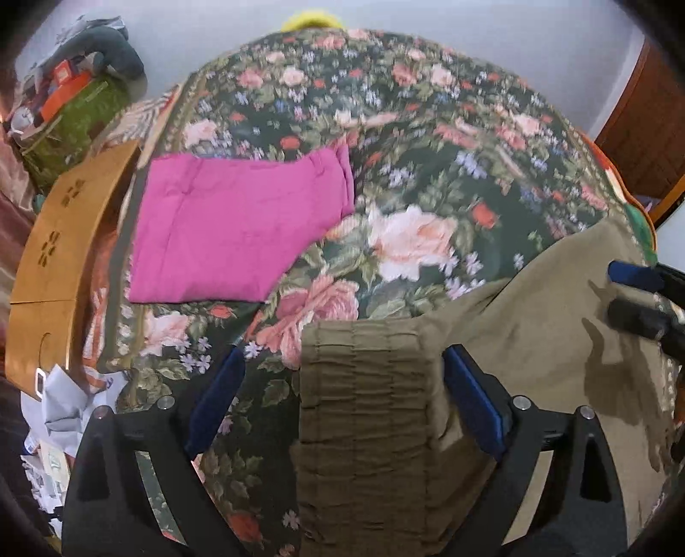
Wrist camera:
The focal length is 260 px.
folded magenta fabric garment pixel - column 239, row 227
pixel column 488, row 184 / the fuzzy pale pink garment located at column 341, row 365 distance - No fuzzy pale pink garment in this image
